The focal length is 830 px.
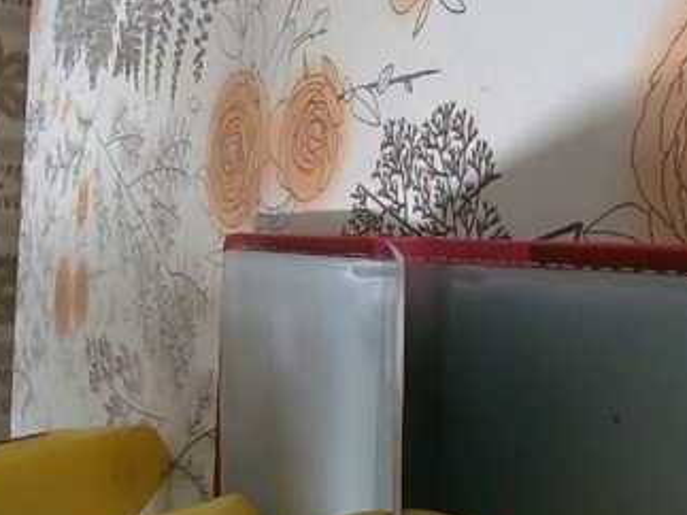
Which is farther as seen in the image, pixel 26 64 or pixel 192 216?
pixel 26 64

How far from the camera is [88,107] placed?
14.08 inches

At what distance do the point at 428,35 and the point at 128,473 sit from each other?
0.523 ft

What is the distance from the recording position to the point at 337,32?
0.162 metres

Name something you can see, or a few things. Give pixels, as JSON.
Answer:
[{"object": "credit card", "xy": [394, 386]}]

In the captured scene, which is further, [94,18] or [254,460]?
[94,18]

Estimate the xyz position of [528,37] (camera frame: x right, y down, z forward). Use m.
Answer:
(0.025, -0.030, 0.112)

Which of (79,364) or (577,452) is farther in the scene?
(79,364)

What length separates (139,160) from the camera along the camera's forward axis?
285 mm

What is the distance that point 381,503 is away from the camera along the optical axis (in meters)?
0.119

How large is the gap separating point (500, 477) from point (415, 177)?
2.12 inches

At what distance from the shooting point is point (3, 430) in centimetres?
59.0

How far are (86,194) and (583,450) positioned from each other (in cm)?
30.3

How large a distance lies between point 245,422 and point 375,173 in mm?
52

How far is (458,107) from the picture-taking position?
0.413 feet

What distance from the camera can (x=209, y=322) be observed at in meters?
0.218

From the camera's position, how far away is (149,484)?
0.239m

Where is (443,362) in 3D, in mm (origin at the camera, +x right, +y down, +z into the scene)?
(13, 14, 111)
